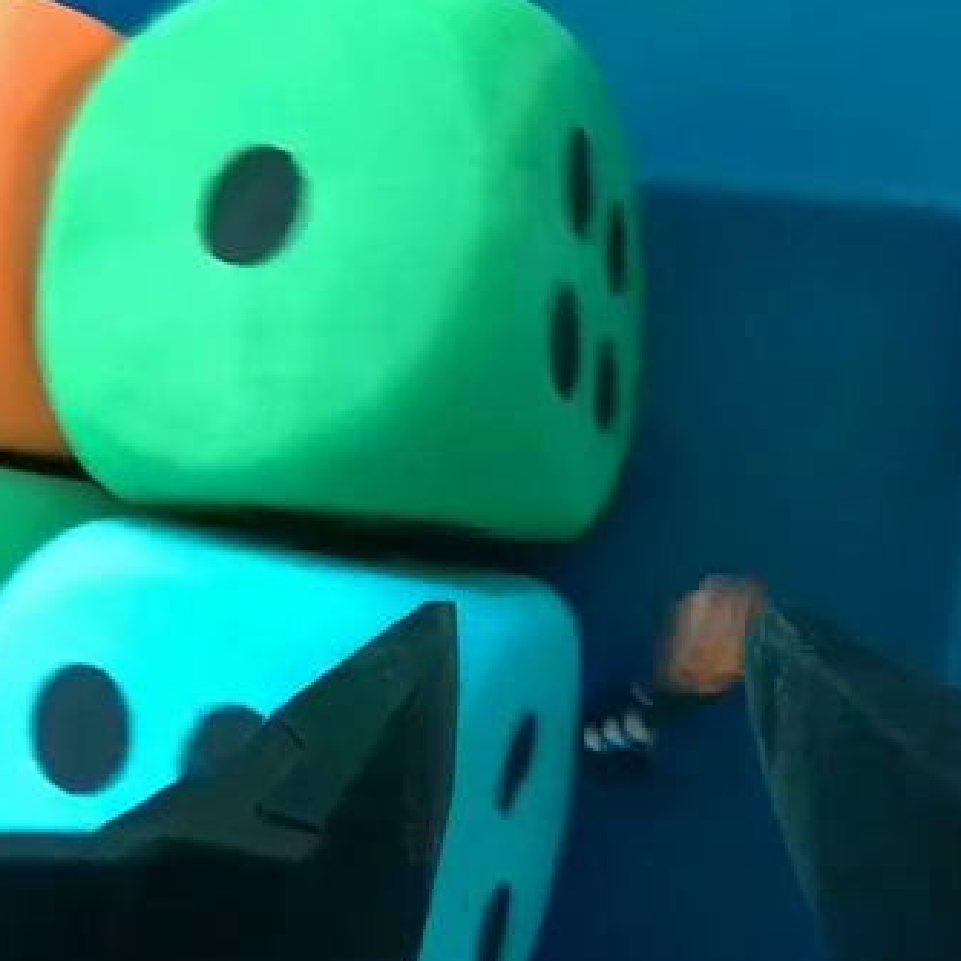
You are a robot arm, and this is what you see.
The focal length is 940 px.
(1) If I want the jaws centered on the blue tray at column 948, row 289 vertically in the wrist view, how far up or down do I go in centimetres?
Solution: up by 2.8 centimetres
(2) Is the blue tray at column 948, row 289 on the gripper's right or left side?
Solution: right
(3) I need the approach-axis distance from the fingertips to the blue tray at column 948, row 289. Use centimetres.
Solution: approximately 8.0 centimetres
